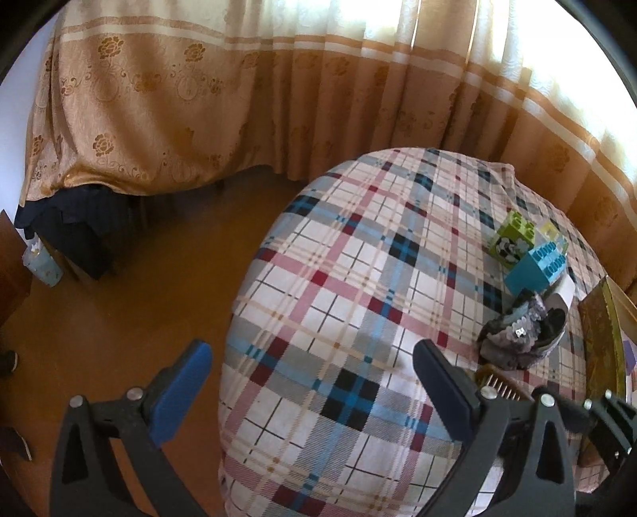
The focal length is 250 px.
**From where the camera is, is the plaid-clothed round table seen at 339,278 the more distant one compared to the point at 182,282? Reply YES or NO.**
NO

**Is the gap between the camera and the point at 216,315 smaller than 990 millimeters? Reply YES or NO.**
YES

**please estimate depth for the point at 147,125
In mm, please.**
The camera is 549 millimeters from the point at 147,125.

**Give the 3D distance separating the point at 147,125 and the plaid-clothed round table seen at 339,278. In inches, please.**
My estimate is 33.1 inches.

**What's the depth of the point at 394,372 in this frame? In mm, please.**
Maybe 108 millimeters.

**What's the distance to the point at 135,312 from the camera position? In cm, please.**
I'd say 74.2 centimeters.

